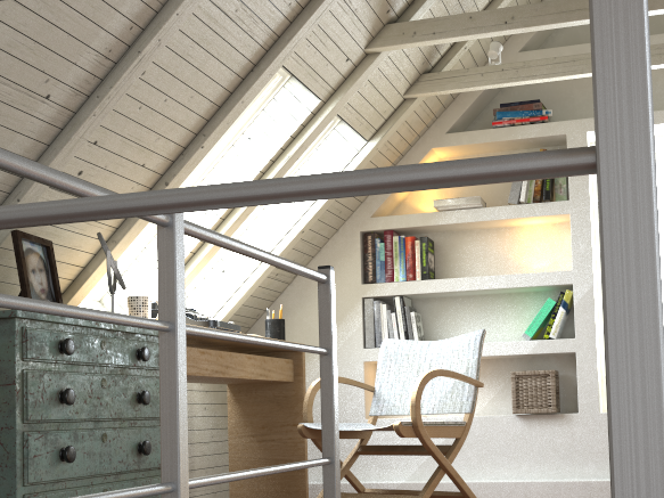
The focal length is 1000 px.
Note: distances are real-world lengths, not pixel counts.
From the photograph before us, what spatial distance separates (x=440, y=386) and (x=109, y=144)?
5.08 ft

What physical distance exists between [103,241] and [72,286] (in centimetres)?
47

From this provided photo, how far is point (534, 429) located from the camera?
462 centimetres

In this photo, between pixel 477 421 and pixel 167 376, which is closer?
pixel 167 376

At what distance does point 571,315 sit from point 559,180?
0.65m

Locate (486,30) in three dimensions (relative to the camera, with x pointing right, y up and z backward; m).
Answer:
(0.58, 0.81, -3.80)

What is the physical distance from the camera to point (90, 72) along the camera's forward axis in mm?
2872

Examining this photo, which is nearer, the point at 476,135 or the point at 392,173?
the point at 392,173

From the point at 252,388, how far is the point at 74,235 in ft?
4.83

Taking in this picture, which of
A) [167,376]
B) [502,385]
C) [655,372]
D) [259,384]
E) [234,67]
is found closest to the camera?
[655,372]

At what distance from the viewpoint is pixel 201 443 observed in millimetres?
4691

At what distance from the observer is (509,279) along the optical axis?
4771 millimetres

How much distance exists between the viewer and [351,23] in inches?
147

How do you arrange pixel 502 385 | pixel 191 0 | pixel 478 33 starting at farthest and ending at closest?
1. pixel 502 385
2. pixel 478 33
3. pixel 191 0

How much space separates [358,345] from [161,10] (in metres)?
2.43

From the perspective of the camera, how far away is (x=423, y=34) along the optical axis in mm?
3879

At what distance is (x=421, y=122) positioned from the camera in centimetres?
489

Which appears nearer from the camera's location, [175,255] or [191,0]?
[175,255]

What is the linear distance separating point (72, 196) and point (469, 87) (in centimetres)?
193

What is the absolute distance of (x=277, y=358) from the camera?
14.3 feet

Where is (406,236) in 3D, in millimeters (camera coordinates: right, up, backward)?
(373, 60, -5052)

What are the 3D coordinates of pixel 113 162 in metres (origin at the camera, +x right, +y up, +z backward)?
(-0.69, 0.27, -3.25)

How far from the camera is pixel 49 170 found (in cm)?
130
